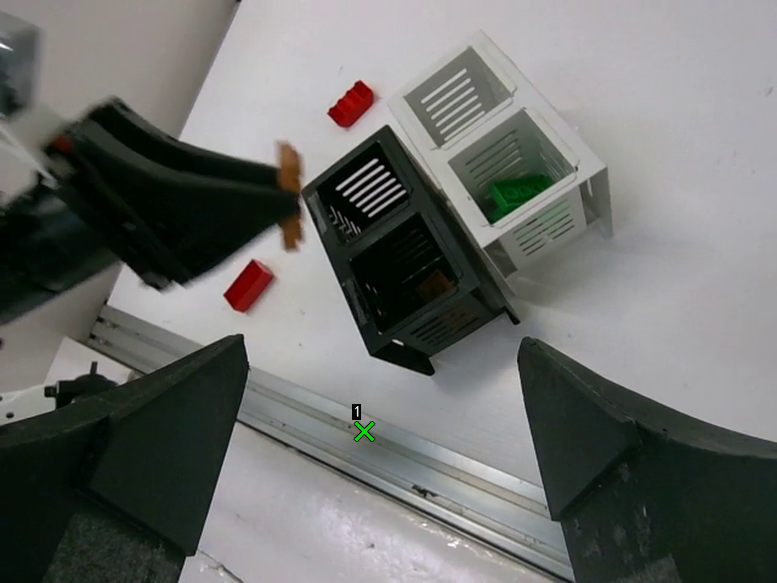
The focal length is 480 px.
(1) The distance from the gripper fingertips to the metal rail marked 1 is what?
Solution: 38.3 cm
